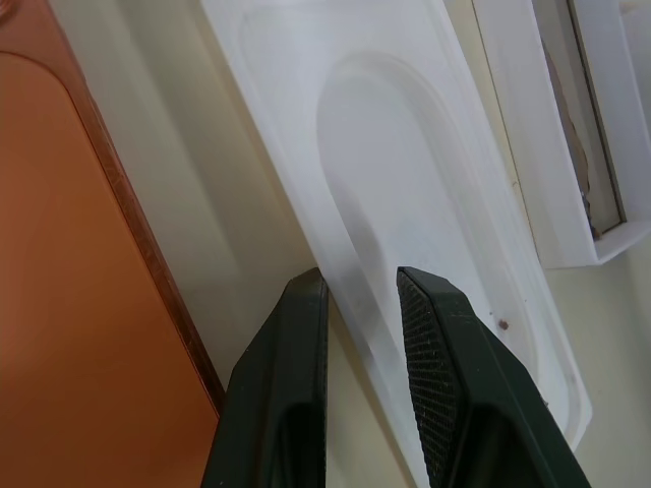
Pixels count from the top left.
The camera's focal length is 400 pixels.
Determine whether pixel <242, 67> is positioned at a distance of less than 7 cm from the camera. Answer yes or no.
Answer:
No.
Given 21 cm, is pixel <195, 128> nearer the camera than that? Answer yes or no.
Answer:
Yes.
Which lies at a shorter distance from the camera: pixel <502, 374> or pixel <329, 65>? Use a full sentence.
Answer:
When pixel <502, 374> and pixel <329, 65> are compared by distance to the camera, the closer is pixel <502, 374>.
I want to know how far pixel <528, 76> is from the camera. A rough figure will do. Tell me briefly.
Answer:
The image puts pixel <528, 76> at a depth of 16 cm.
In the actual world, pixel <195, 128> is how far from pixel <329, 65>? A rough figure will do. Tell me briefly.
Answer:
The distance of pixel <195, 128> from pixel <329, 65> is about 4 cm.
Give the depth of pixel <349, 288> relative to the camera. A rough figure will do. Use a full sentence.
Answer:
In this image, the depth of pixel <349, 288> is roughly 10 cm.
